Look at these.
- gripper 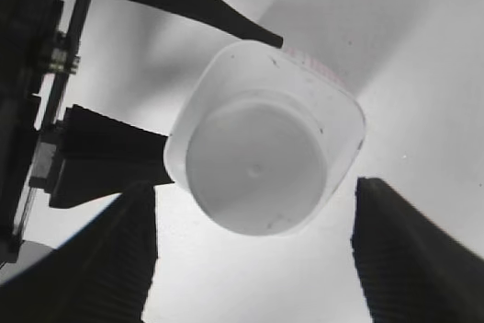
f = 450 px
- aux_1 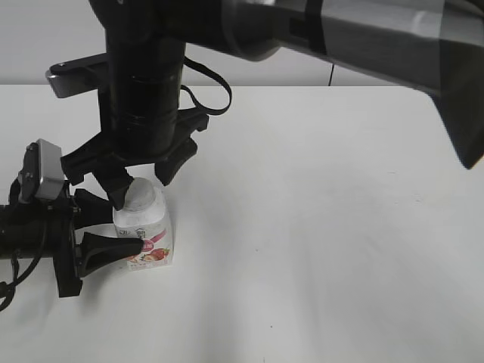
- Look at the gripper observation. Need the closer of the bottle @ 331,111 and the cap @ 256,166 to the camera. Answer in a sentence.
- Comparing the bottle @ 331,111 and the cap @ 256,166, the smaller distance from the camera belongs to the cap.
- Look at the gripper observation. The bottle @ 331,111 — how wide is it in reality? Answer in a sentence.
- The span of the bottle @ 331,111 from edge to edge is 5.6 centimeters.
